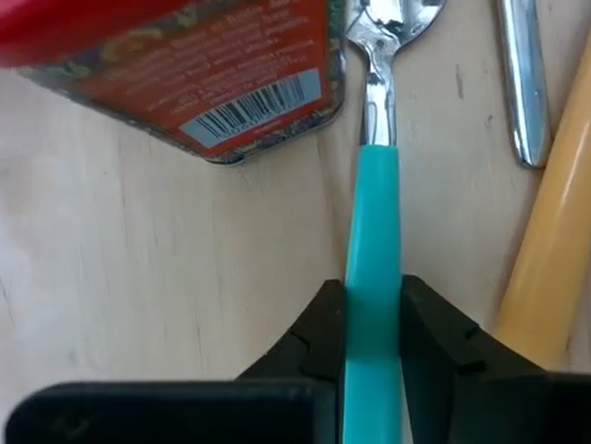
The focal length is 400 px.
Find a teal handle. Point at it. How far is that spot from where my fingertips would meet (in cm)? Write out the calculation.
Where the fingertips would meet: pixel (366, 296), depth ≈ 11.0 cm
Teal handle: pixel (371, 382), depth ≈ 9.1 cm
Ahead = object depth - fingertip depth = 9.1 - 11.0 = -1.9 cm
Right of the fingertips ≈ -0.1 cm
Down from the fingertips ≈ 1.7 cm
Distance = √(ahead² + right² + down²) = √((-1.9)² + (-0.1)² + 1.7²) = 2.6 cm
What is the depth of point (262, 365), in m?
0.06
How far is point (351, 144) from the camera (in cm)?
11.0
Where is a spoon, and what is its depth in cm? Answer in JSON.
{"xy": [388, 22], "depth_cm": 10.9}
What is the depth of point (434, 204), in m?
0.11
